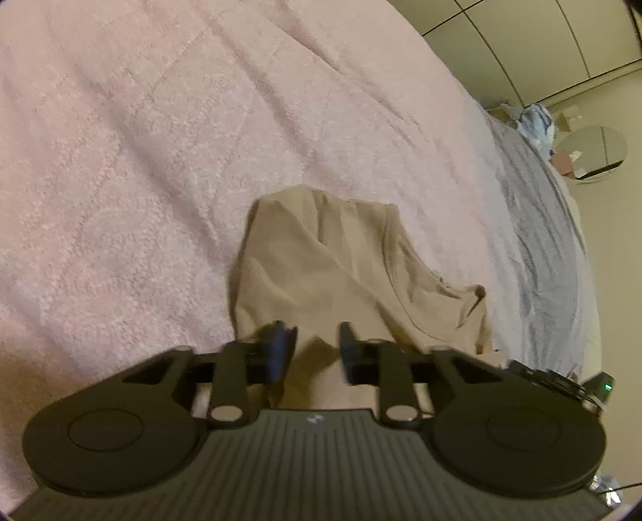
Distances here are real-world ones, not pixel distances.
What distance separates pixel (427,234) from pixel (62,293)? That's roughly 323 millimetres.
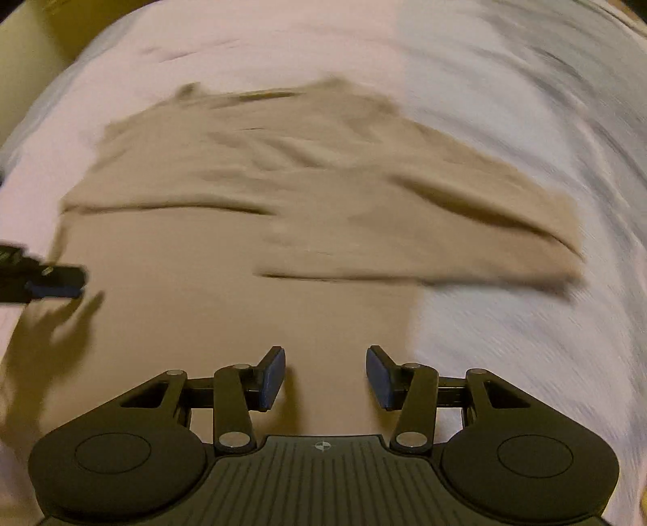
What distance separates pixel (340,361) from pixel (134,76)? That's roughly 620 millimetres.
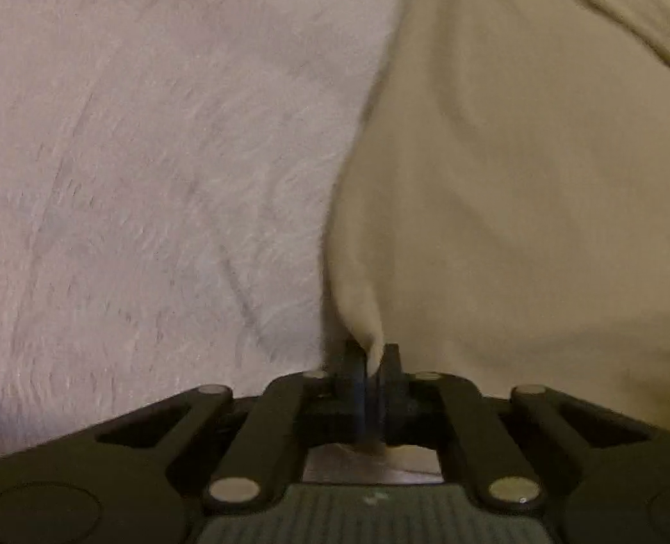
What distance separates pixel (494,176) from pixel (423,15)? That's roughly 89 millimetres.
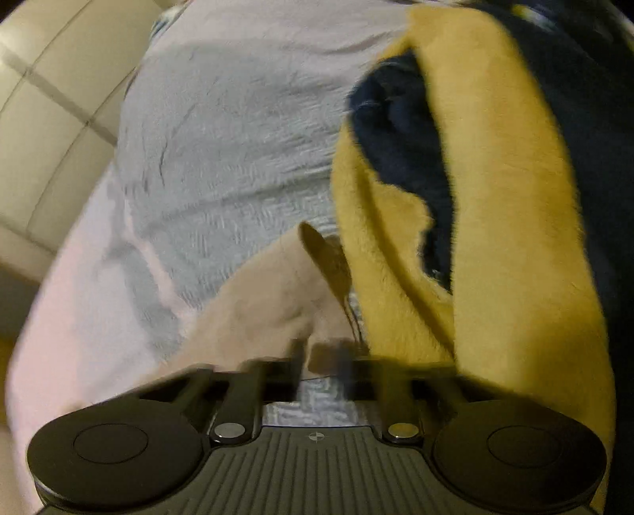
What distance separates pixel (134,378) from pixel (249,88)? That's roughly 383 millimetres.
